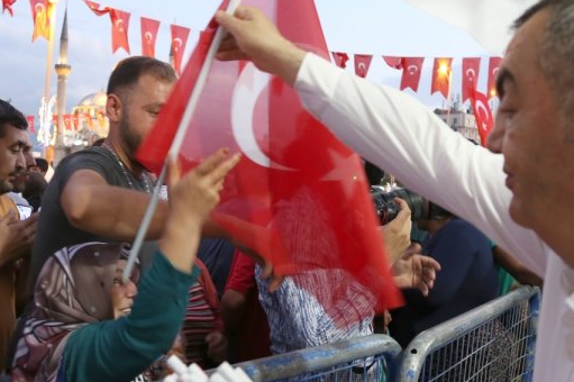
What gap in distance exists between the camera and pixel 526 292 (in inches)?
117

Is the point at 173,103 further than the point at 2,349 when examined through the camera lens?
No

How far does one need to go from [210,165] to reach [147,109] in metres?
0.87

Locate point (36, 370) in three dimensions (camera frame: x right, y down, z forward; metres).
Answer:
(-0.65, 0.46, 1.77)

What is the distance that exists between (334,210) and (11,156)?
1.83 metres

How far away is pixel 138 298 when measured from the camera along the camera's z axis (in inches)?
60.8

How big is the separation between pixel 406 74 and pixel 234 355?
8.40m

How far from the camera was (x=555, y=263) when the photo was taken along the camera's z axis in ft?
4.64

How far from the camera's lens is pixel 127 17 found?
11.1 meters

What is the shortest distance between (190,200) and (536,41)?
78 cm

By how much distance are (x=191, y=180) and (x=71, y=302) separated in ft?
1.78

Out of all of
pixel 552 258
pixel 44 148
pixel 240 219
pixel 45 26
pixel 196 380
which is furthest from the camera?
pixel 44 148

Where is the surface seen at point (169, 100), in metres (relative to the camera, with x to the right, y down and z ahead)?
(-0.28, -0.21, 1.64)

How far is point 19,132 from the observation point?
10.2 ft

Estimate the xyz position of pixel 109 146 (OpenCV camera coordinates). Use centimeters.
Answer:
(-63, -16, 248)

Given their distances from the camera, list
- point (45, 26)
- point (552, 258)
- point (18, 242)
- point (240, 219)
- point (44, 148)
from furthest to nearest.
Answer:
point (44, 148)
point (45, 26)
point (18, 242)
point (240, 219)
point (552, 258)

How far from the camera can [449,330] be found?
2.09 m

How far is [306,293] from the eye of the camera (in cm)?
232

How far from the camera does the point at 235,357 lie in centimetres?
278

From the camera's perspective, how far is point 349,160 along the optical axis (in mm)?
1855

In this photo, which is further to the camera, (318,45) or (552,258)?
(318,45)

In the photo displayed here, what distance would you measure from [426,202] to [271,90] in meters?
1.73

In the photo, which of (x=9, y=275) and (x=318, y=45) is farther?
(x=9, y=275)
